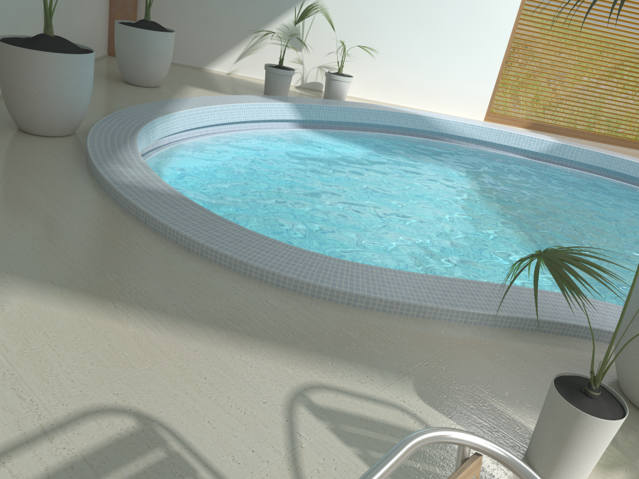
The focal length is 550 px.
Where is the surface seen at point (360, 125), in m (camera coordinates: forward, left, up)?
(7.68, -0.58, 1.59)

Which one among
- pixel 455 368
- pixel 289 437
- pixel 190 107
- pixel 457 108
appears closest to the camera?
pixel 289 437

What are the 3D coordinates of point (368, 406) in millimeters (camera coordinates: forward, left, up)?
(2097, -186, -635)

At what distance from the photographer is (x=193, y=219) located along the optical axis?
10.3ft

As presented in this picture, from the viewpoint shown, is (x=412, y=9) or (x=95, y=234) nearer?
(x=95, y=234)

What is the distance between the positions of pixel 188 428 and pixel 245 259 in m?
1.12

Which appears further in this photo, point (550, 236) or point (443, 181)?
point (443, 181)

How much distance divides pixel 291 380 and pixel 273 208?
8.04ft

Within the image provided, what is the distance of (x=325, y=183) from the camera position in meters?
5.30

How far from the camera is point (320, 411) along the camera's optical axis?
2026 mm

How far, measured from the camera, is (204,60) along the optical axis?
26.8ft

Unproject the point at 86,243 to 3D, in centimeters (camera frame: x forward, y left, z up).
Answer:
(282, 119, -2)

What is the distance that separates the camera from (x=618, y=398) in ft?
6.25

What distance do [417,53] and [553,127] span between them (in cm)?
265

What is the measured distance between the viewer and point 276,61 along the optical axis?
823cm

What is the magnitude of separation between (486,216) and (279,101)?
9.53 feet

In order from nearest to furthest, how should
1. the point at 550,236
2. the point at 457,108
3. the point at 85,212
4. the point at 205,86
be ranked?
the point at 85,212
the point at 550,236
the point at 205,86
the point at 457,108

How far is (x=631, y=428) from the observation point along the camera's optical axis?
229cm

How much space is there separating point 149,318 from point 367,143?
5.17 meters

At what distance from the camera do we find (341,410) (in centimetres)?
205

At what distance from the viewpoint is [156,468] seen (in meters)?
1.66

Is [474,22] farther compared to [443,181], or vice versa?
[474,22]

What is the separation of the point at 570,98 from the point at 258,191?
1293 centimetres
